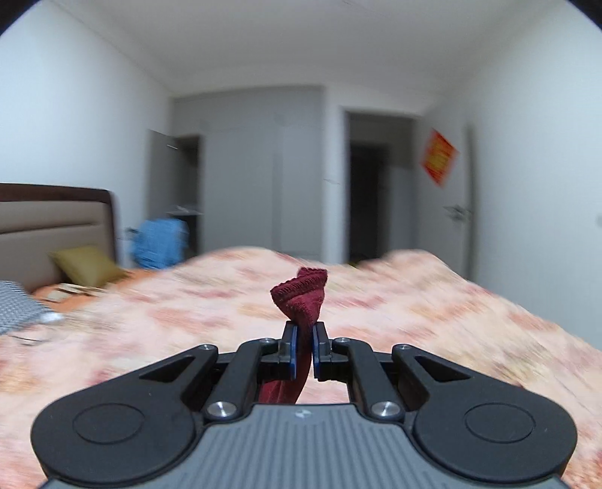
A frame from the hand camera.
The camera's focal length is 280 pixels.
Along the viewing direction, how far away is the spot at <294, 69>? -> Approximately 256.0 centimeters.
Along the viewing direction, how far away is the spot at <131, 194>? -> Approximately 219.7 centimeters.
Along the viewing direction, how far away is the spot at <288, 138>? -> Approximately 268.3 centimeters.
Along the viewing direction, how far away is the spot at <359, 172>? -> Approximately 419.8 centimeters.
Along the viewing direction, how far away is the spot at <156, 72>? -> Approximately 215.8 centimeters.
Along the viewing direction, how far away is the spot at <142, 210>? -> Approximately 237.8 centimeters.
